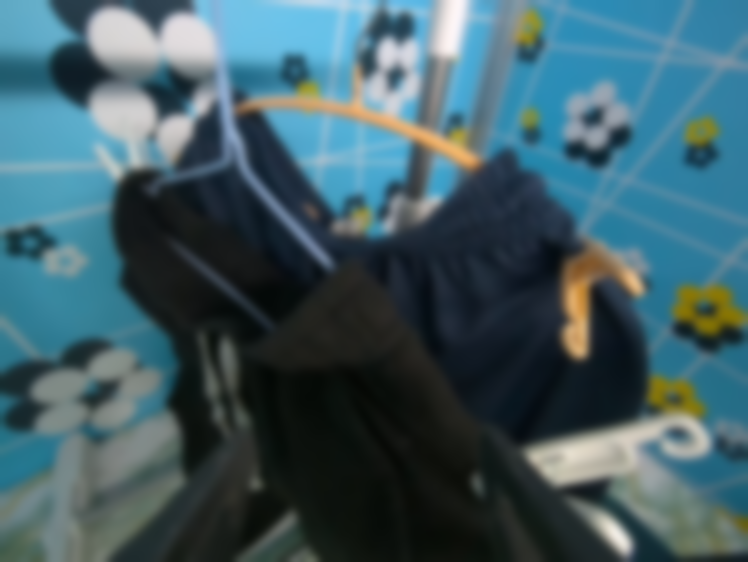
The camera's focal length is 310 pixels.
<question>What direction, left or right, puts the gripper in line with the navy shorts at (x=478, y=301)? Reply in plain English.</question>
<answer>The lateral correction needed for the navy shorts at (x=478, y=301) is to the right.</answer>
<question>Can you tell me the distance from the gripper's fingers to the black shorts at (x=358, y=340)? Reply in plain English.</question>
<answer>The gap between the jaw tips and the black shorts at (x=358, y=340) is about 0.041 m.</answer>
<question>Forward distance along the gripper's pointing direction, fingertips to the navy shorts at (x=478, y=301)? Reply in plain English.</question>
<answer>Only counting the approach direction, the navy shorts at (x=478, y=301) are forward of the fingertip plane by 0.104 m.</answer>
